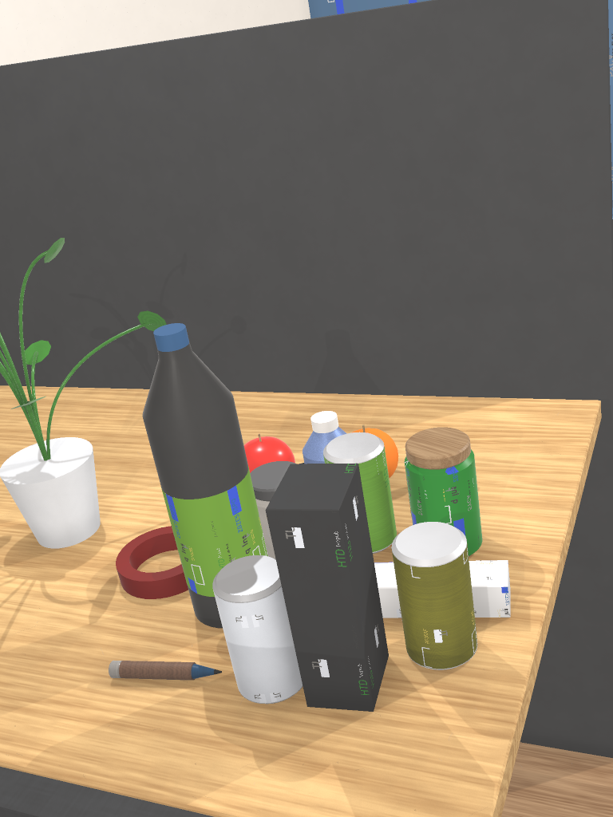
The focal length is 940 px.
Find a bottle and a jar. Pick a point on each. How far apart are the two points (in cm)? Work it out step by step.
Bottle: at (200, 467), depth ≈ 87.1 cm
Jar: at (444, 481), depth ≈ 94.1 cm
Offset across the image ≈ 23.8 cm
Depth offset = 94.1 − 87.1 = 7.0 cm
Straight-line distance = √(offset across the image² + depth offset²) = √(23.8² + 7.0²) = 24.8 cm
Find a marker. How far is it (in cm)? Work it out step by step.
Location: (159, 670)
Opposite edges: (108, 668), (221, 672)
Size in the image = √((221 − 108)² + (672 − 668)²) = 113 px
Physical size ≈ 11.2 cm
Distance = focal length × physical size ÷ size in the image = 940 × 11.2 ÷ 113 = 93.2 cm
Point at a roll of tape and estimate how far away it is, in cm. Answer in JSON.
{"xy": [145, 580], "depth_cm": 100.9}
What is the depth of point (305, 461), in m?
1.07
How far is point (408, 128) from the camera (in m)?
1.27
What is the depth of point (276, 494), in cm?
76.1
